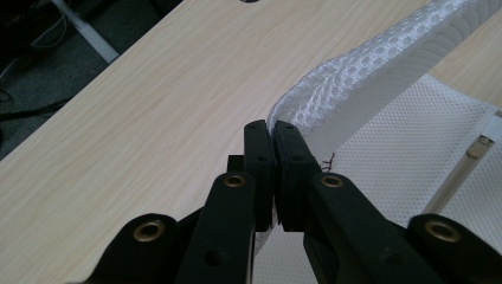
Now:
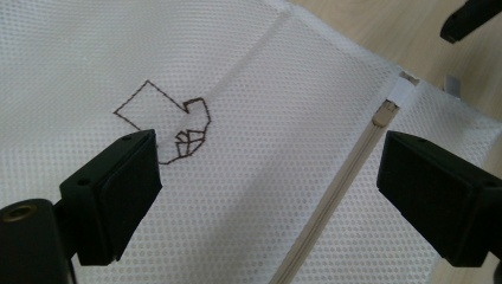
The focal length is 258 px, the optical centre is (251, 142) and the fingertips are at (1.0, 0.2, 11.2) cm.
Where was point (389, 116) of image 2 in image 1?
[484, 150]
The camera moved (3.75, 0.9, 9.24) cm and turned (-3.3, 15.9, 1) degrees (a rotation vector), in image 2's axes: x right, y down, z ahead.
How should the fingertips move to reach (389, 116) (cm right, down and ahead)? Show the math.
Same point in image 1: (484, 150)
Lens distortion: small
Without the rotation = (484, 150) rotated by (3.3, -15.9, -1) degrees = (378, 132)
Disparity in y = 132 − 116 = 16 px
Pixels from centre = 132 − 142 = -10 px
Depth = (focal length × move down − pixels from centre × move ahead) / disparity = (258 × 0.9 − (-10) × 9.24) / 16 = (232.2 − (-92.4)) / 16 = 324.6 / 16 = 20.3 cm
Right of the camera = (x − centre x) × depth / focal length = (389 − 251) × 20.3 / 258 = 10.9 cm
Down from the camera = (y − centre y) × depth / focal length = (116 − 142) × 20.3 / 258 = -2.0 cm
From the fingertips = (right, down, depth) − fingertips = (10.9, -2.0, 20.3) − (1.0, 0.2, 11.2) = (9.9, -2.2, 9.1) cm
Is that point where the fingertips would close? no
